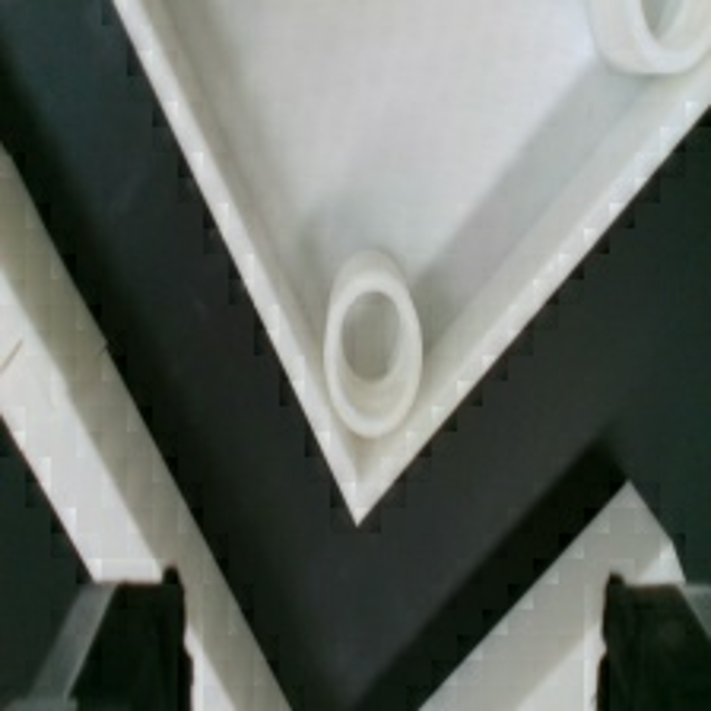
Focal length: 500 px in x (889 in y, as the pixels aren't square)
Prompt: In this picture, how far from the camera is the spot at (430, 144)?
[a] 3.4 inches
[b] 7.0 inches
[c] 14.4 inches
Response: [b]

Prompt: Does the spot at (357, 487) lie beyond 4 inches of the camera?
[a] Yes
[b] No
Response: [a]

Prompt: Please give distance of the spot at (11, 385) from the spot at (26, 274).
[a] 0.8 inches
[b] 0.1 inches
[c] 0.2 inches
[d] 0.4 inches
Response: [a]

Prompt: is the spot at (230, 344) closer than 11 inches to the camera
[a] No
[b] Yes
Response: [b]

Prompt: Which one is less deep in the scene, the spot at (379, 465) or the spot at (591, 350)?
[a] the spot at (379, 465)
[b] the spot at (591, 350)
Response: [a]

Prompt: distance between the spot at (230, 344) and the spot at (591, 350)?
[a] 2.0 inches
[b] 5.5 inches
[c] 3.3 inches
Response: [b]

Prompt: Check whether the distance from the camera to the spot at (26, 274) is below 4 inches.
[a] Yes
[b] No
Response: [b]

